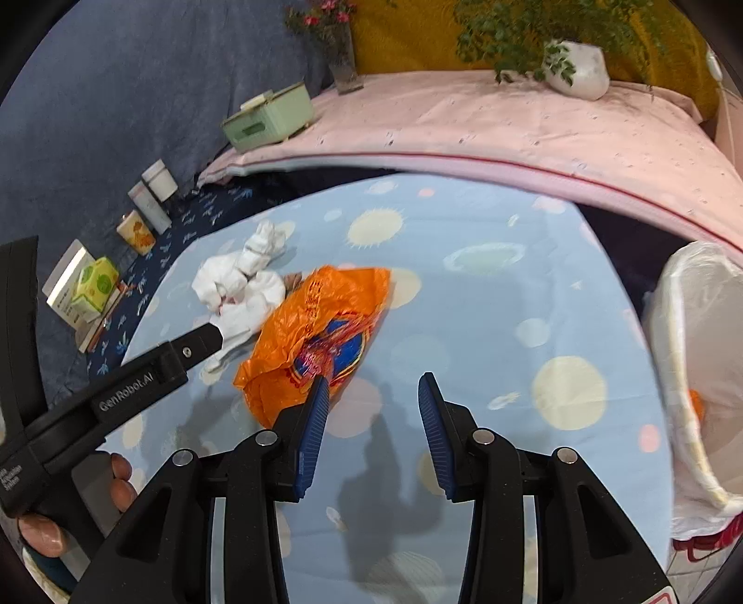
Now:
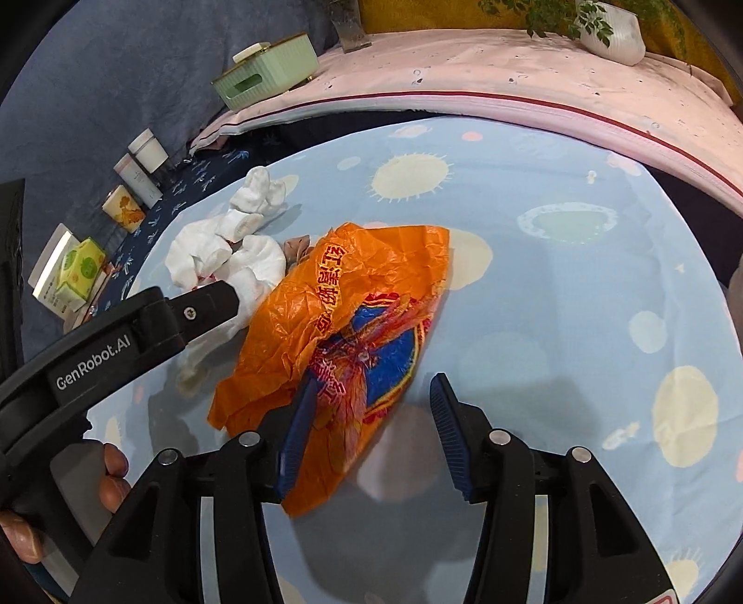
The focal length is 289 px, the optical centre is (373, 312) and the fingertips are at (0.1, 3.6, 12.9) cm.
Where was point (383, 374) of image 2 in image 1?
[343, 359]
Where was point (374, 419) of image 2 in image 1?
[335, 384]
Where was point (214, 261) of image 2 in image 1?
[236, 288]
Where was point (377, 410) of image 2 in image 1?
[337, 379]
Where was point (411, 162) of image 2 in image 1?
[377, 216]
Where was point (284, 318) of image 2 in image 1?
[284, 326]
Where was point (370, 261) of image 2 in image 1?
[339, 291]
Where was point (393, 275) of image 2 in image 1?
[354, 300]
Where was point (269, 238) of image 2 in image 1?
[274, 272]
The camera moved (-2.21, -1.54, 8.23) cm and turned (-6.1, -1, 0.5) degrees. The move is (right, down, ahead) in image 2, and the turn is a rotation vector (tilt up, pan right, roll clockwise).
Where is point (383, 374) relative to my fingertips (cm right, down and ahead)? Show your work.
In image 1: (343, 359)
Lens distortion: small
With the camera's turn undone = (343, 359) rotated by (6.1, 1, -0.5) degrees = (349, 328)
Parallax in y = 328 - 374 = -46 px
Pixels from centre = 328 - 312 = 16 px
Depth = (focal length * move down - pixels from centre * move ahead) / parallax = (289 * (-1.54) - 16 * 8.23) / (-46) = (-445.06 - 131.68) / (-46) = -576.74 / (-46) = 12.5 cm
Right of the camera = (x - centre x) * depth / focal length = (383 - 373) * 12.5 / 289 = 0.4 cm
Down from the camera = (y - centre y) * depth / focal length = (374 - 312) * 12.5 / 289 = 2.7 cm
From the fingertips = (right, down, depth) - fingertips = (0.4, 2.7, 12.5) - (0.1, 3.6, 12.9) = (0.3, -0.9, -0.4) cm
Is that point where the fingertips would close? yes
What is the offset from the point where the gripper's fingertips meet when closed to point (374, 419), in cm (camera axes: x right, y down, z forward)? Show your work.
In image 1: (335, 384)
Lens distortion: small
With the camera's turn undone = (335, 384) rotated by (6.1, 1, -0.5) degrees = (341, 352)
Parallax in y = 352 - 419 = -67 px
Pixels from centre = 352 - 312 = 40 px
Depth = (focal length * move down - pixels from centre * move ahead) / parallax = (289 * (-1.54) - 40 * 8.23) / (-67) = (-445.06 - 329.2) / (-67) = -774.26 / (-67) = 11.6 cm
Right of the camera ~ 0.0 cm
Down from the camera ~ 4.5 cm
From the fingertips = (right, down, depth) - fingertips = (0.0, 4.5, 11.6) - (0.1, 3.6, 12.9) = (-0.1, 0.9, -1.3) cm
Is that point where the fingertips would close? yes
